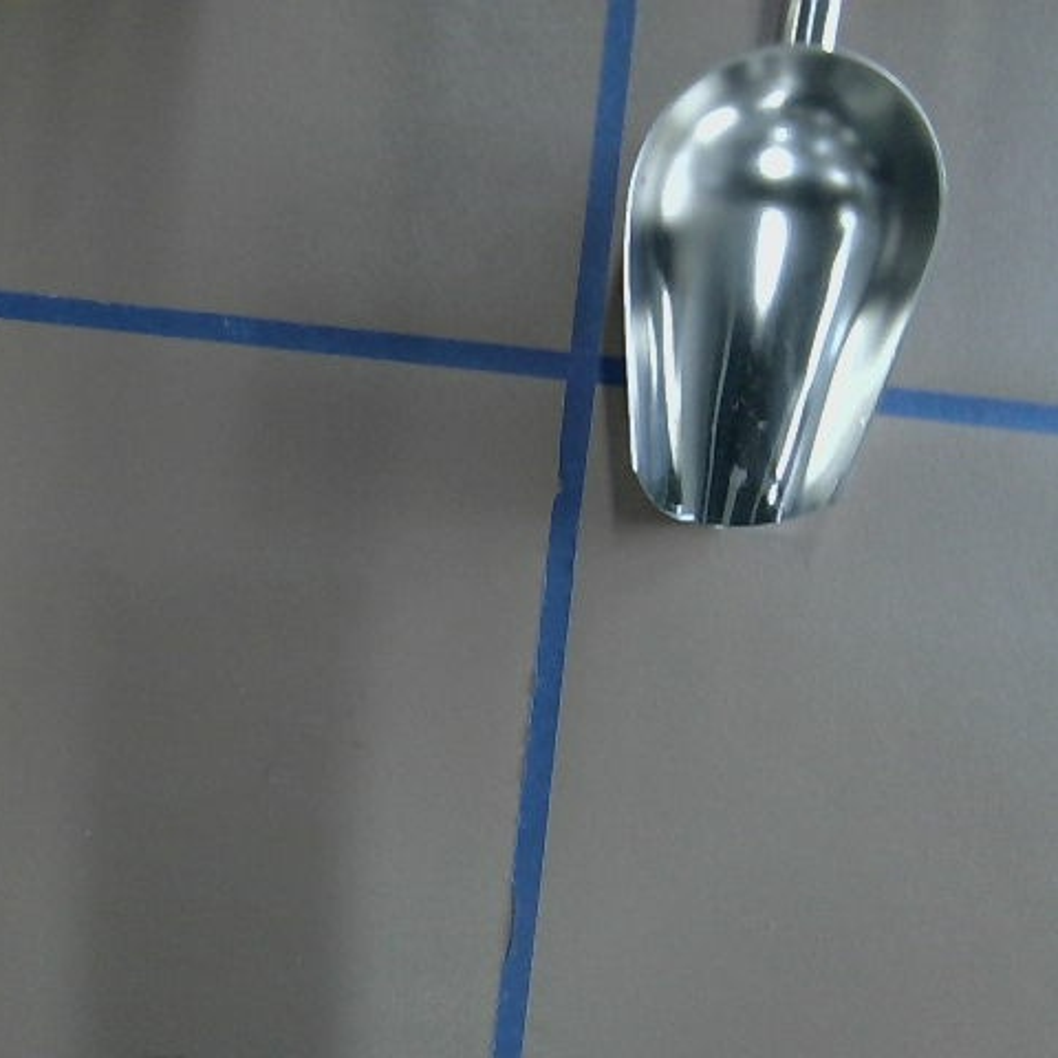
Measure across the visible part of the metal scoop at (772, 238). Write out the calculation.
Actual span ≈ 15.3 cm
Edges: (679, 519), (835, 53)
Span in pixels = √((835 − 679)² + (519 − 53)²) = 491 px
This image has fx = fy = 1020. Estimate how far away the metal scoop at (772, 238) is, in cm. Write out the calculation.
Depth = focal length × actual span / span in pixels = 1020 × 15.3 / 491 = 31.8 cm
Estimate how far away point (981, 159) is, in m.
0.358
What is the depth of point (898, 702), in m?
0.352
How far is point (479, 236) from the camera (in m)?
0.360
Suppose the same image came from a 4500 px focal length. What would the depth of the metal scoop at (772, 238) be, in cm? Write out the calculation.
Depth = focal length × actual span / span in pixels = 4500 × 15.3 / 491 = 140.2 cm
